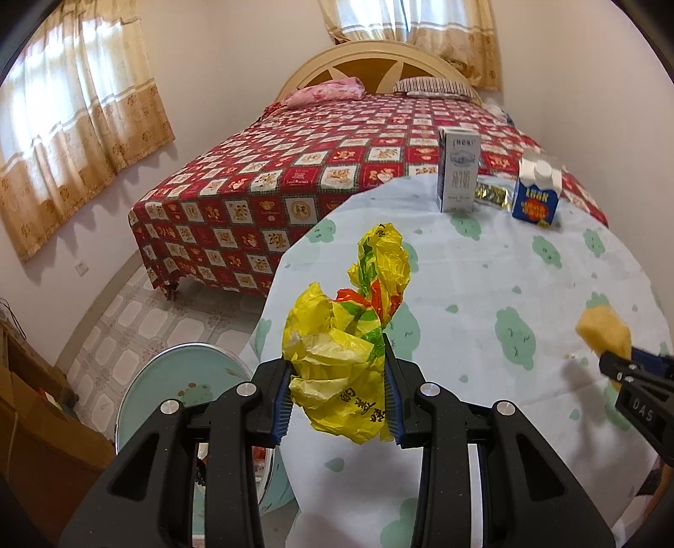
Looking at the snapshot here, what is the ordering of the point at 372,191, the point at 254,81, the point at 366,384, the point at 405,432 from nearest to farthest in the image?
the point at 405,432
the point at 366,384
the point at 372,191
the point at 254,81

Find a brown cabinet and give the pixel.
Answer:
(38,420)

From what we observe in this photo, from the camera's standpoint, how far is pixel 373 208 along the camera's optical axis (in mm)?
381

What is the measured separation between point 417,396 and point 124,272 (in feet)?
6.97

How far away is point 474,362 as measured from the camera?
0.20m

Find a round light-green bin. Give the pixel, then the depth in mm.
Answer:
(177, 391), 285 mm

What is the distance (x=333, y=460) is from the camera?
15.5cm

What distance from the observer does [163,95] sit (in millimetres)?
1413

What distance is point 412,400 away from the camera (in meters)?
0.07

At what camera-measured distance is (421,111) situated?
1093 millimetres

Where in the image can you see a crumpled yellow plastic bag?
(354, 332)

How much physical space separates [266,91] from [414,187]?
8.428ft

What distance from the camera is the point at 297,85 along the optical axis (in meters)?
1.97

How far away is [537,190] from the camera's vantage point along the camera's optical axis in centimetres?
28.6

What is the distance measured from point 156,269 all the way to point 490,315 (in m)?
1.29

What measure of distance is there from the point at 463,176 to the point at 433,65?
215.8cm

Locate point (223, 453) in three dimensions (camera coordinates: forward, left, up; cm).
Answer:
(4.9, 2.8, -4.4)

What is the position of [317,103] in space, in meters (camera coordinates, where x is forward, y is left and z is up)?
(1.673, 0.153, 1.337)

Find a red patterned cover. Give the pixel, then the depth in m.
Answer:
[337, 155], 0.610 m

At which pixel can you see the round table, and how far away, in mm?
(485, 294), 251 mm

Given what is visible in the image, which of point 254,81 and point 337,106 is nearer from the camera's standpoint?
point 337,106

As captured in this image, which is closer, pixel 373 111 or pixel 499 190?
pixel 499 190
